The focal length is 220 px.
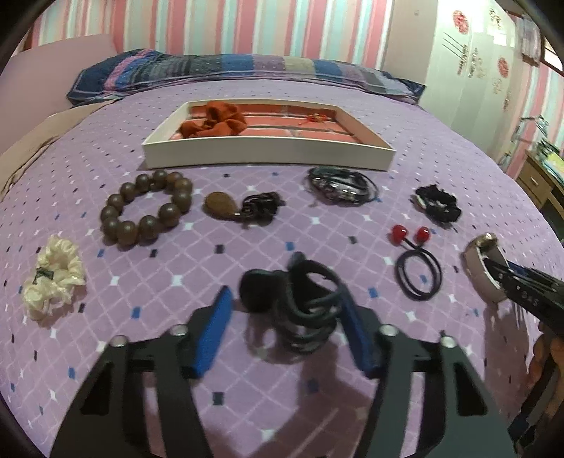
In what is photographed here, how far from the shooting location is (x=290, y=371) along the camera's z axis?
4.04 inches

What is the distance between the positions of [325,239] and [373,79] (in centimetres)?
139.4

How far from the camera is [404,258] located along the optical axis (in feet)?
0.525

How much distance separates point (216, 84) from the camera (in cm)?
73.5

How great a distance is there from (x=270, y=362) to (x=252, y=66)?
1171mm

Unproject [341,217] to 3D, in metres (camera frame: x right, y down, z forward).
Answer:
(0.054, -0.013, 0.194)

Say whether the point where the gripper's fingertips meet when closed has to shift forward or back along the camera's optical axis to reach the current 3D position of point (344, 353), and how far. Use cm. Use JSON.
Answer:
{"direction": "back", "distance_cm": 1.9}

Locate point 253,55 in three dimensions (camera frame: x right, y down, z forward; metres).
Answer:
(-0.151, -0.928, 0.860)

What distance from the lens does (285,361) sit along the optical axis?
0.106 m

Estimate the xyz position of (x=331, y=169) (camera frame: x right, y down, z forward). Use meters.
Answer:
(0.057, -0.071, 0.242)

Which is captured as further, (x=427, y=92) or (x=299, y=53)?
(x=299, y=53)

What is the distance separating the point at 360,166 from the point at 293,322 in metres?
0.241

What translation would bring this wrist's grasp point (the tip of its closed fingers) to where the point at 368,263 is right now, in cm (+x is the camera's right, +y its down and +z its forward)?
(6.7, -1.0, 2.9)

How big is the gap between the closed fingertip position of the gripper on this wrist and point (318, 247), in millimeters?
51

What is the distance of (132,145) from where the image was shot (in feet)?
0.916

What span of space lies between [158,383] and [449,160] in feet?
2.061

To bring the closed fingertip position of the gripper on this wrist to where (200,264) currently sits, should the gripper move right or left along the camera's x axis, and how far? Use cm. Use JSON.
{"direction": "left", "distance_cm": 5.7}

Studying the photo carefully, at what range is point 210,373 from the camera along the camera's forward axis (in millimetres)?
96

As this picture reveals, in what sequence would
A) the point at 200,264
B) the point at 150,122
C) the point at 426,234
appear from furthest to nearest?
the point at 150,122 → the point at 426,234 → the point at 200,264

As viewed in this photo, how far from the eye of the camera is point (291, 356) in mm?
109

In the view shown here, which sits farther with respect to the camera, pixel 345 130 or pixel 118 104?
pixel 118 104

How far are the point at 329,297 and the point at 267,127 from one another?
329 mm

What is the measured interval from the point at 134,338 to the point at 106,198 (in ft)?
0.549

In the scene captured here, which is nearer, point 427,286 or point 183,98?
point 427,286

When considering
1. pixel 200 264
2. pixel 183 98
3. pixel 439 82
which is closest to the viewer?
pixel 200 264

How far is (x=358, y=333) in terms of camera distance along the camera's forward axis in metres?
0.077

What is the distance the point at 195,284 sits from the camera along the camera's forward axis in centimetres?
13.1
